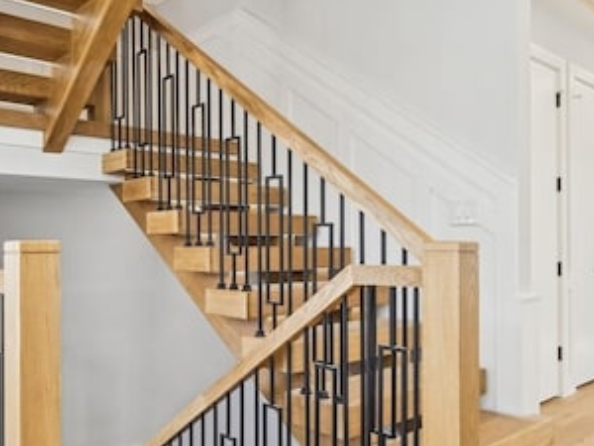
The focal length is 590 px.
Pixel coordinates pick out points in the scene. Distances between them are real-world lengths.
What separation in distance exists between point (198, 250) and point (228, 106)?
1.66m

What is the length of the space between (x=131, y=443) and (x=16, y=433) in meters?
3.15

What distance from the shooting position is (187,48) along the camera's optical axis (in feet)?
10.5

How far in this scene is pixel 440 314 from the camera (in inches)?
66.0

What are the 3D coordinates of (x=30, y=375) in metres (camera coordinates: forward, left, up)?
(1.35, 0.65, -0.37)

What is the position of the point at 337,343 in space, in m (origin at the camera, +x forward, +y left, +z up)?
(2.70, -0.17, -0.55)

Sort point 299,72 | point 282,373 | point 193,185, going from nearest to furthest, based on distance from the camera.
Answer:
point 282,373 → point 193,185 → point 299,72

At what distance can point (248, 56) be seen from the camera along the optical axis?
430 centimetres

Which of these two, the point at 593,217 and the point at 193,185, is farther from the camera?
the point at 593,217

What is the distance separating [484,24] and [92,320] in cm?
306

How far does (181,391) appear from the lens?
4.45 meters

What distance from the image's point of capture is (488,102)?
3.04m

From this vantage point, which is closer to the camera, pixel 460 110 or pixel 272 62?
pixel 460 110

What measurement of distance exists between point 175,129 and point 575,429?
2.92 meters

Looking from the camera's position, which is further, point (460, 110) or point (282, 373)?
point (460, 110)

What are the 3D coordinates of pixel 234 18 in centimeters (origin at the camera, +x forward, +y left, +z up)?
(441, 48, 148)

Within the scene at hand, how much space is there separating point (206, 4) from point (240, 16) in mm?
507

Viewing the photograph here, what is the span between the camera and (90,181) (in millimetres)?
3456

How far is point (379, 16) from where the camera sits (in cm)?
354

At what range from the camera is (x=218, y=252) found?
2.83 metres

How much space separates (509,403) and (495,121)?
1338 millimetres

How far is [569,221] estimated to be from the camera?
178 inches

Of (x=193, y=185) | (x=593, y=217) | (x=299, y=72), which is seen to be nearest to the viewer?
(x=193, y=185)
